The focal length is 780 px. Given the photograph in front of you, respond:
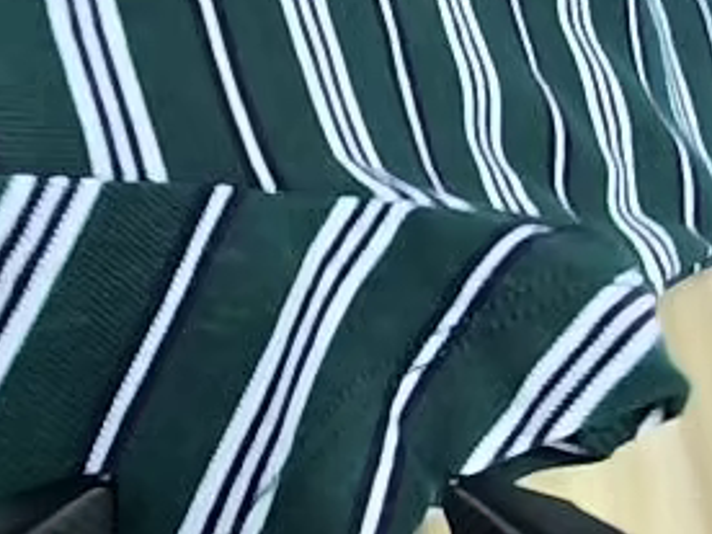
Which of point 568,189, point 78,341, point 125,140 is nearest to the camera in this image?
point 78,341

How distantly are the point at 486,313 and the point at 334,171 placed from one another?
0.035 metres

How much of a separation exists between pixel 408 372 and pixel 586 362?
0.107ft

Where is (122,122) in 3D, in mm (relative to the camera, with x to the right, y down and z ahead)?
(-35, -21, 120)

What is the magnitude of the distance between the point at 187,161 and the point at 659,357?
0.287 ft

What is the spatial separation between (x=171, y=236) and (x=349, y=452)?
3.9cm

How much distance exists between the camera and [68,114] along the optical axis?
11.6 cm

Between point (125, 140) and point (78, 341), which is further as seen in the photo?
point (125, 140)

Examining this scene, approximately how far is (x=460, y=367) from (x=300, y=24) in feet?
0.220

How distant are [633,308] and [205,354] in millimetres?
76

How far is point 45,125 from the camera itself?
0.110 meters

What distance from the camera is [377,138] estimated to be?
0.476 feet

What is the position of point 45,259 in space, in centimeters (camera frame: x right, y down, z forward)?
(-3.9, -0.1, 9.8)

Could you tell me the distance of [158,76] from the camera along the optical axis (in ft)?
0.416

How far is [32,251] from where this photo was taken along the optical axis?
0.097 meters

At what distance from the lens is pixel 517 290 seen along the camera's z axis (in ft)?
0.417

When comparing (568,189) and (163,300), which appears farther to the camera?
(568,189)

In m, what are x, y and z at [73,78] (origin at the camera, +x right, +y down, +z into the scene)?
(-0.041, -0.027, 0.118)

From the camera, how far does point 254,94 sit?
0.442ft

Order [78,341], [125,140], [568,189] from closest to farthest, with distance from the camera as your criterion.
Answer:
[78,341], [125,140], [568,189]

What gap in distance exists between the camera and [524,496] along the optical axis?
0.085 m

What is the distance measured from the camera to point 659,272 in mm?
162
